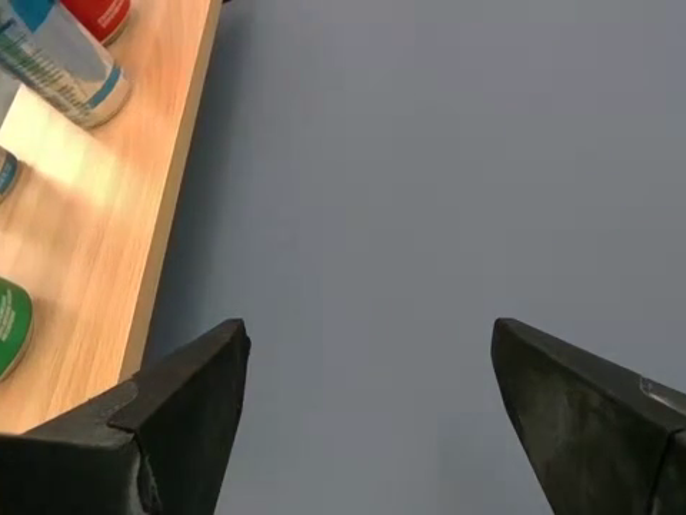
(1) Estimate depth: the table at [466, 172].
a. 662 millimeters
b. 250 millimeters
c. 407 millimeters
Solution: b
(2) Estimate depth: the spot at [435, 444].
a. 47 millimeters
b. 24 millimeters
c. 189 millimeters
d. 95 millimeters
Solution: c
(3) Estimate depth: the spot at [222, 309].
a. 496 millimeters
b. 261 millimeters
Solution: b
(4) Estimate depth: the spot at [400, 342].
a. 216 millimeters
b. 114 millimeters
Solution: a
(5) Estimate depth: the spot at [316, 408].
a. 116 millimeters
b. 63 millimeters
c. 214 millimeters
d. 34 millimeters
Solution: c
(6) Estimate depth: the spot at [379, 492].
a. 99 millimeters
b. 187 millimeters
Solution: b
